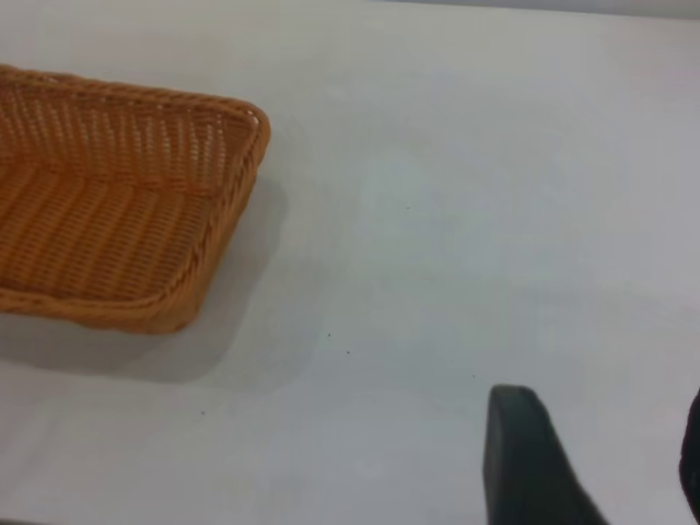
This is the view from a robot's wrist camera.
<question>I wonder if the spot at pixel column 455, row 148 is further away from the camera than the spot at pixel column 375, row 458. (yes/no)</question>
<answer>Yes.</answer>
<question>From where this photo was taken, how far away is the basket seen at column 235, row 208, in centimeters? Tell me briefly.</question>
<answer>Its depth is about 45.5cm.</answer>
<question>How far into the scene is the spot at pixel column 629, row 97, counting from the camera, in centimeters? Tell me briefly.</question>
<answer>It's about 61.9cm away.</answer>
<question>how far between the basket seen at column 235, row 208 and the spot at pixel column 257, row 256
Give it in centimeters. Tell me briefly.</question>
<answer>About 8.2cm.</answer>
<question>I'd like to know the distance between the spot at pixel column 455, row 148 and the spot at pixel column 629, row 97. Give it in centimeters. Tell me briefly.</question>
<answer>17.4cm or so.</answer>
<question>Find the distance between the spot at pixel column 295, row 155 and the spot at pixel column 375, row 458. Give it in centimeters. Tell me briefly.</question>
<answer>Just about 28.2cm.</answer>
